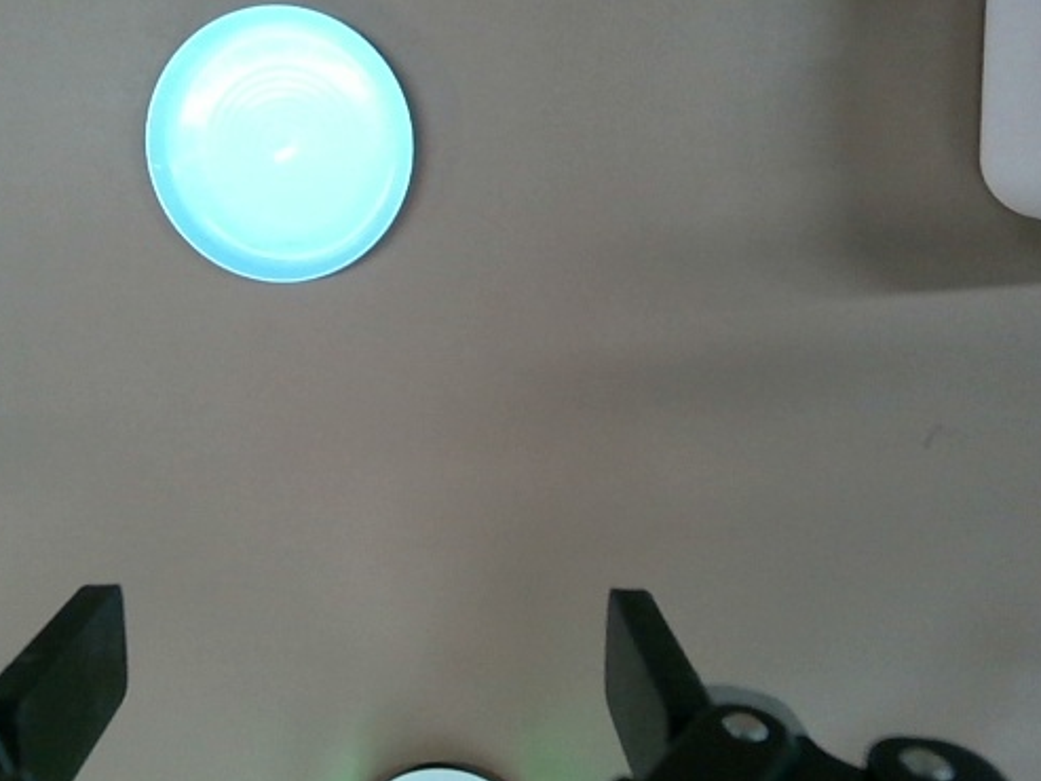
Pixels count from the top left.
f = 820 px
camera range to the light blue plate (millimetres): 570
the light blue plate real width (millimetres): 185
